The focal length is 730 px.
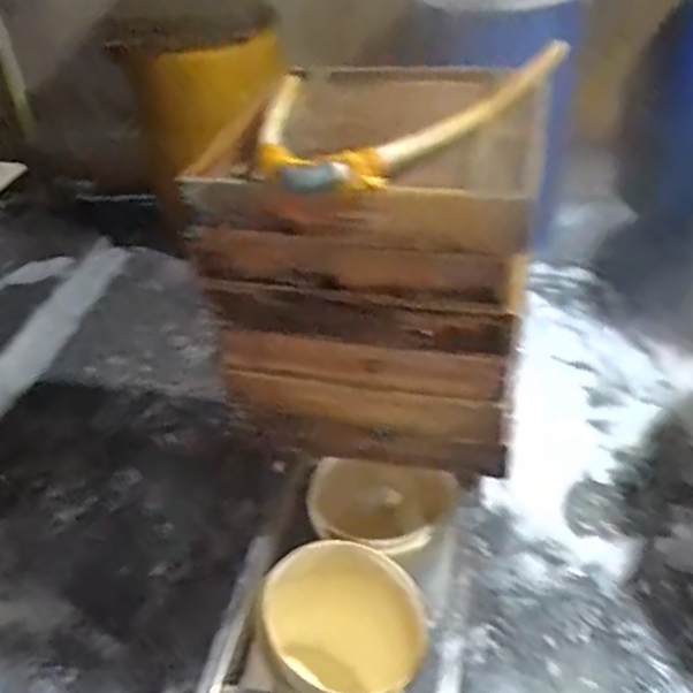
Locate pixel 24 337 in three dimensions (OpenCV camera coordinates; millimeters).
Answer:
(-1178, -32, 2670)

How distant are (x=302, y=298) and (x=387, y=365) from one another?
0.20 m

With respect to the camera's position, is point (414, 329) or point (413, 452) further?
point (413, 452)

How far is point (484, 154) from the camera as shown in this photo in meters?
1.21

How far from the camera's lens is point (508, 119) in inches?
47.51

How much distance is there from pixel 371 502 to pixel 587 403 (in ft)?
3.10

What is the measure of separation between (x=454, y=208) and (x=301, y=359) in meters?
0.46

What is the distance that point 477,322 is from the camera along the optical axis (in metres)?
1.23

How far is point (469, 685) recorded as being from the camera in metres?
1.53

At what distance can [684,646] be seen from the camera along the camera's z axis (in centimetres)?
171.8

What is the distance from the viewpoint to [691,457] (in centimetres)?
189.4

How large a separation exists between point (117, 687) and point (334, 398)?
2.713ft

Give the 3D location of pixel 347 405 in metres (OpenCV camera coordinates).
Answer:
(0.001, 0.119, 1.461)

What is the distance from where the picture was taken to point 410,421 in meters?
1.43

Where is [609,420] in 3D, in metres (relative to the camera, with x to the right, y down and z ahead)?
(0.777, 0.219, 2.154)

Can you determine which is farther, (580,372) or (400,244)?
(580,372)

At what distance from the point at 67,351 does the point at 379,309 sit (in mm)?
1801

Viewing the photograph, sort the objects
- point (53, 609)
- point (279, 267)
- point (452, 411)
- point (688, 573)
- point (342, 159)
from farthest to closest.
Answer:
point (53, 609) > point (688, 573) > point (452, 411) > point (279, 267) > point (342, 159)

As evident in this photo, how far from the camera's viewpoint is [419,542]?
4.995 ft

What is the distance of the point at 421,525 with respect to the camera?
4.941ft

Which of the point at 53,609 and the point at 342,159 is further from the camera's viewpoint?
the point at 53,609

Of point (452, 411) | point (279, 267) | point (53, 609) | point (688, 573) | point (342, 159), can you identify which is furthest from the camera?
point (53, 609)

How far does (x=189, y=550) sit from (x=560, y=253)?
1.74 metres
